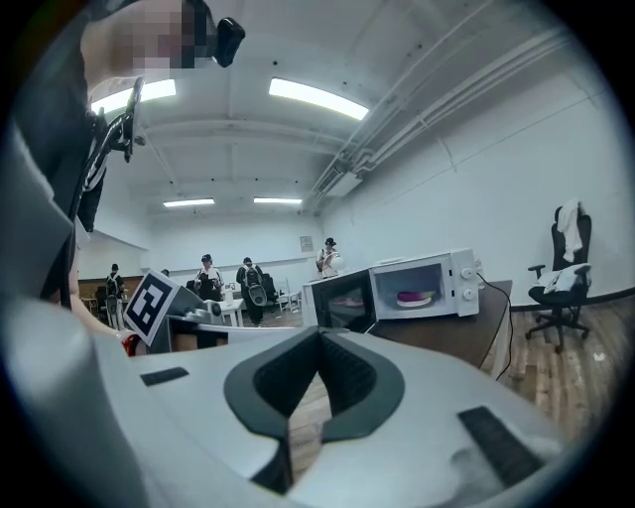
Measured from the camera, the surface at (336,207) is 4.37 m away.
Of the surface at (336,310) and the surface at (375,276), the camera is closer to the surface at (336,310).
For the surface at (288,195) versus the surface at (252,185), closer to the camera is the surface at (252,185).
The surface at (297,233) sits 4.78 m from the camera.
